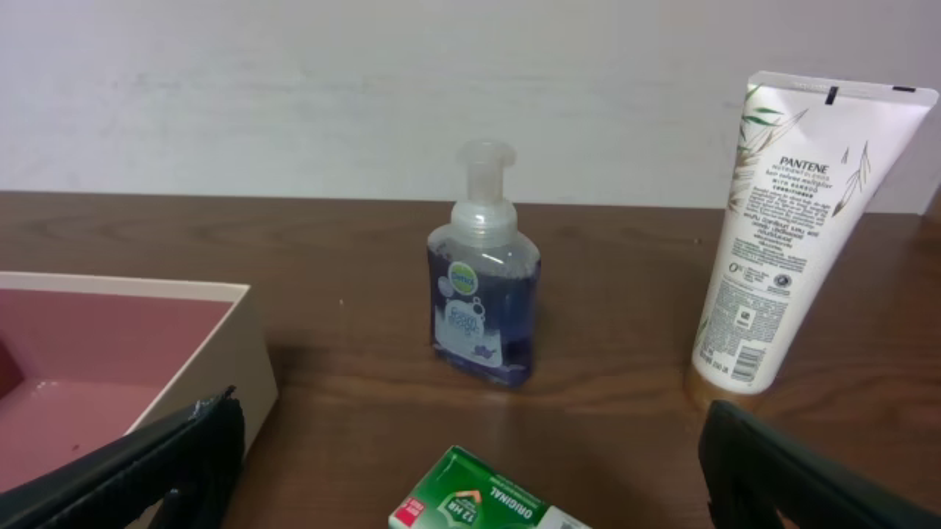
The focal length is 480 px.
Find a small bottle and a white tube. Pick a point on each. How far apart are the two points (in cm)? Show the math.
Small bottle: at (481, 254), depth: about 29.4 cm
White tube: at (828, 130), depth: about 23.0 cm
Difference in the image plane: about 17.7 cm
Depth difference = 29.4 - 23.0 = 6.4 cm
Total distance = sqrt(difference in the image plane^2 + depth difference^2) = sqrt(17.7^2 + 6.4^2) = 18.8 cm
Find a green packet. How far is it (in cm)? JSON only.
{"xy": [462, 498], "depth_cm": 23.4}
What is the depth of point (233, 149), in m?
0.596
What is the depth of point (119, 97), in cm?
56.9
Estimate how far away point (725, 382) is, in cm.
30.3
